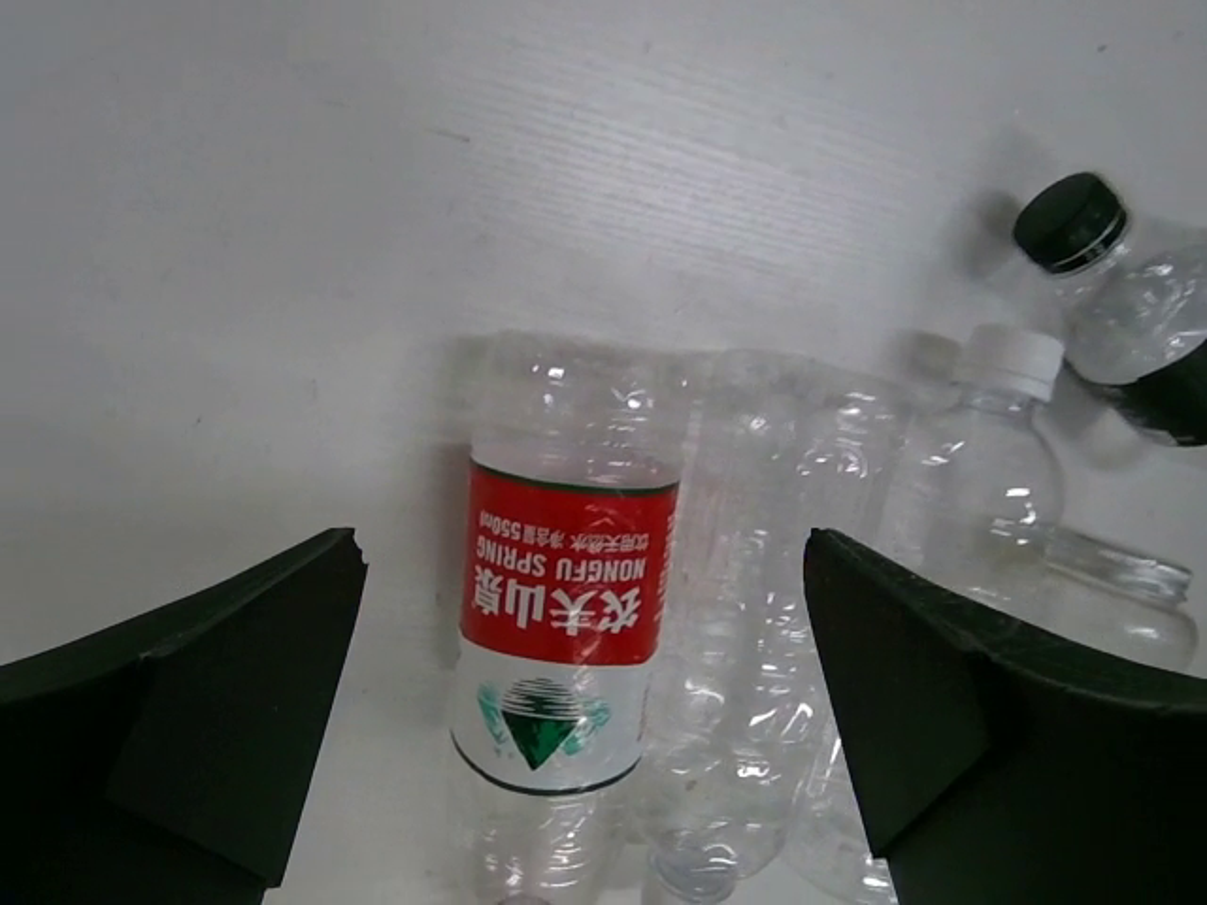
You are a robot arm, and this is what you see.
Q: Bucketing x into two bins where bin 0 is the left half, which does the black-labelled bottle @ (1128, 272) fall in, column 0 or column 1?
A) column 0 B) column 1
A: B)
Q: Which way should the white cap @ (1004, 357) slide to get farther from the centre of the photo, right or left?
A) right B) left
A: A)
